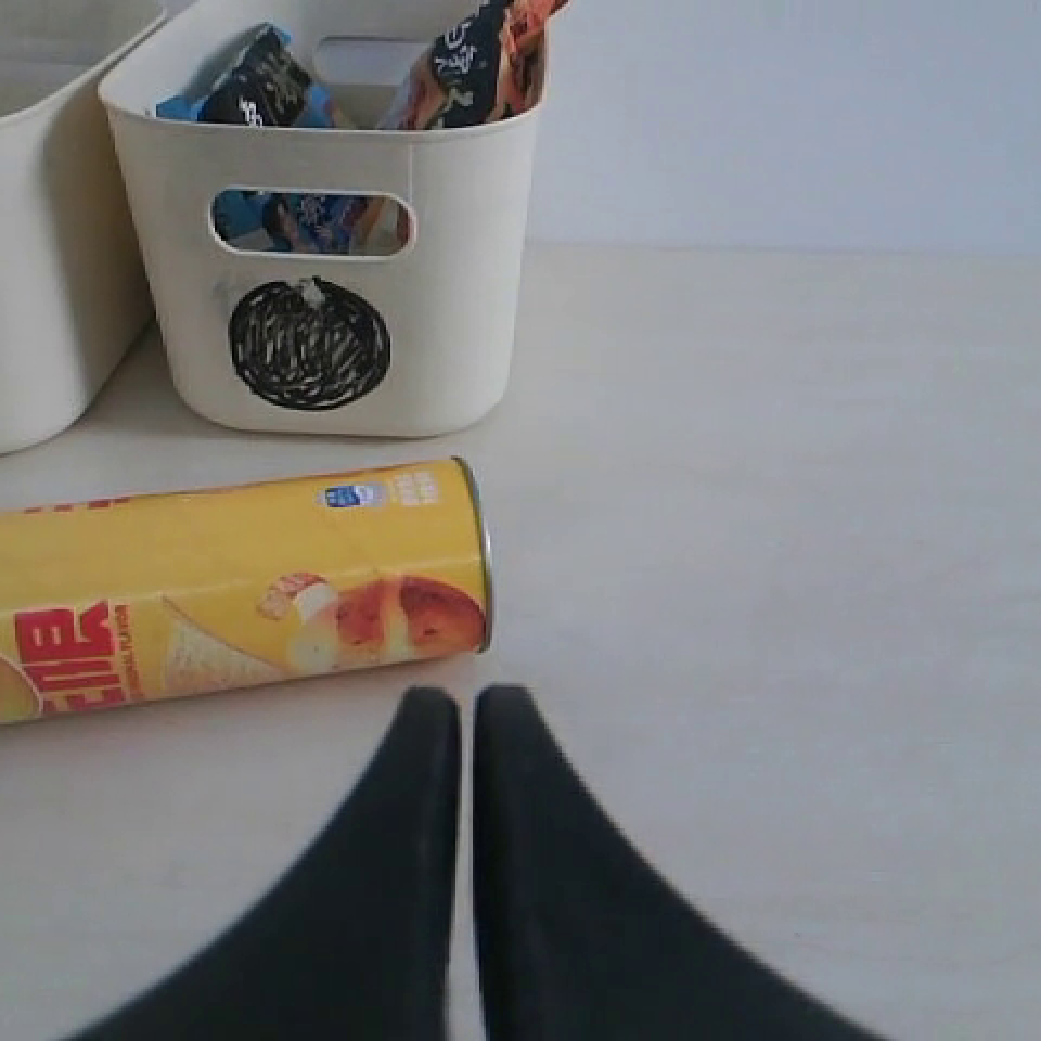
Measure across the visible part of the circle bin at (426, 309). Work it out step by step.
Real size ≈ 15.7 cm
Edges: (135, 219), (525, 219)
Size in the image = 525 − 135 = 390 px
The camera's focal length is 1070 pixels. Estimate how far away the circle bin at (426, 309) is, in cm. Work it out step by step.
Depth = focal length × real size / size in the image = 1070 × 15.7 / 390 = 43.1 cm
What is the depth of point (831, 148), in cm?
62.3
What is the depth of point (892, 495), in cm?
45.6
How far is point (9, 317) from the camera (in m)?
0.432
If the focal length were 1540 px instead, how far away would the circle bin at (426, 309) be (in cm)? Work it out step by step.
Depth = focal length × real size / size in the image = 1540 × 15.7 / 390 = 62.0 cm
